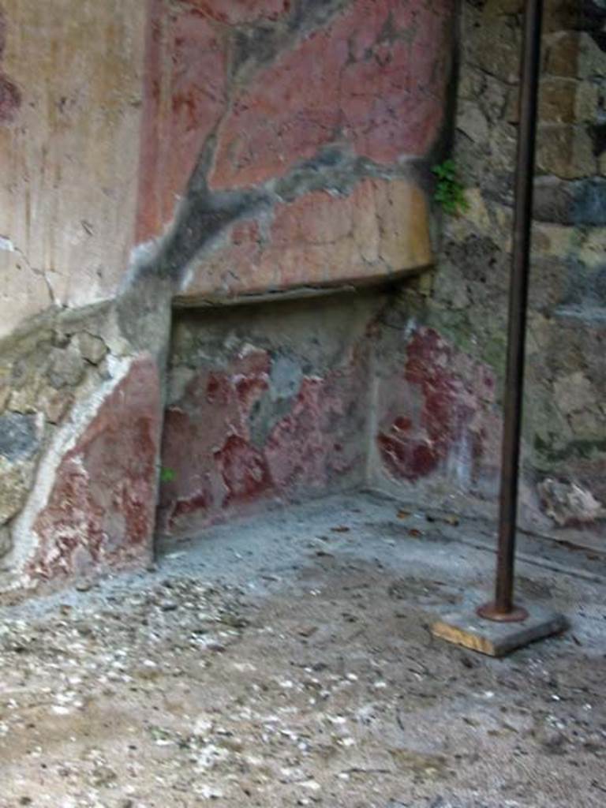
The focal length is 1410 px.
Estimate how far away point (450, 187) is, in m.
3.500
